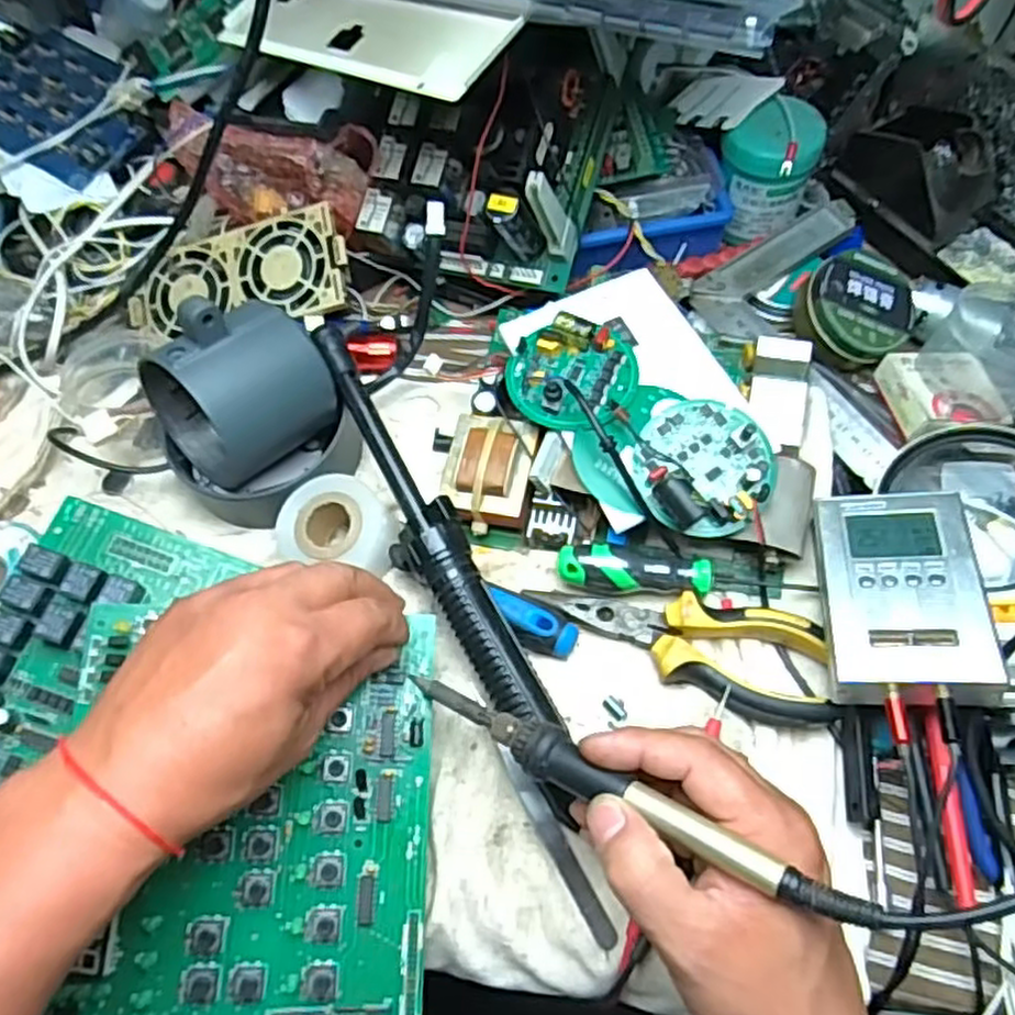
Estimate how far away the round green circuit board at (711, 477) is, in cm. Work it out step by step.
Opposite edges: (633, 468), (775, 468)
Actual size: about 7.4 cm
Size in pixels = 775 - 633 = 142 px
Focal length: about 800 px
Depth = focal length * actual size / size in pixels = 800 * 7.4 / 142 = 41.7 cm
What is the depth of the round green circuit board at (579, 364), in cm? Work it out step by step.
Opposite edges: (503, 372), (639, 372)
Actual size: about 7.4 cm
Size in pixels = 639 - 503 = 136 px
Depth = focal length * actual size / size in pixels = 800 * 7.4 / 136 = 43.5 cm
